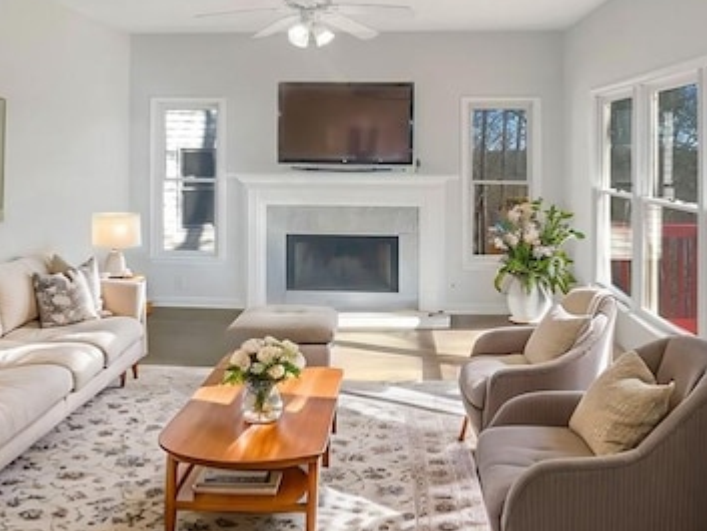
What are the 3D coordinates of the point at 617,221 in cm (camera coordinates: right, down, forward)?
(214, -36, 679)

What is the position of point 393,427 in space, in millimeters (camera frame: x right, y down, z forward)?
(232, 942, 4862)

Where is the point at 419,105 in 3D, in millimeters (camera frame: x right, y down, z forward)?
(656, -1593, 8298)

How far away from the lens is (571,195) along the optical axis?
805 centimetres

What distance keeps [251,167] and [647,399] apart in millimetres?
6108

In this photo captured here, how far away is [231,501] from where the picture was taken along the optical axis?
11.0 ft

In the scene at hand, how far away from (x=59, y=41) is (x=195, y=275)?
2.75 metres

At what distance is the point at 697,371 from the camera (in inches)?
115

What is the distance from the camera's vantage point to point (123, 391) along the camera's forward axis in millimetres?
5554

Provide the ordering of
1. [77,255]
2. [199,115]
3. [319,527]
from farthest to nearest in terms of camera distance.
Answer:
[199,115] → [77,255] → [319,527]

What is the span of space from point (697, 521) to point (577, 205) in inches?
212

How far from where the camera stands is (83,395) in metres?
4.72

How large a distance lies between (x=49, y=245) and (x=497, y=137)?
173 inches

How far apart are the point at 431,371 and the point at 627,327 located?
1.49 meters

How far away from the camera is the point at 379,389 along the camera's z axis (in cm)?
570

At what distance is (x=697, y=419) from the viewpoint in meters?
2.66

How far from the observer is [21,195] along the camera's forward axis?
6.16 meters

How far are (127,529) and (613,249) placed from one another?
479 cm

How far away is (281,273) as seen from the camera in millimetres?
8451

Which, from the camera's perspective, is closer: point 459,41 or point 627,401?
point 627,401

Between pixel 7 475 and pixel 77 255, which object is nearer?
pixel 7 475

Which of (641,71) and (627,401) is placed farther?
(641,71)

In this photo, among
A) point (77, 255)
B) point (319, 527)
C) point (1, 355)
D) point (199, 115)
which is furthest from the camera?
point (199, 115)
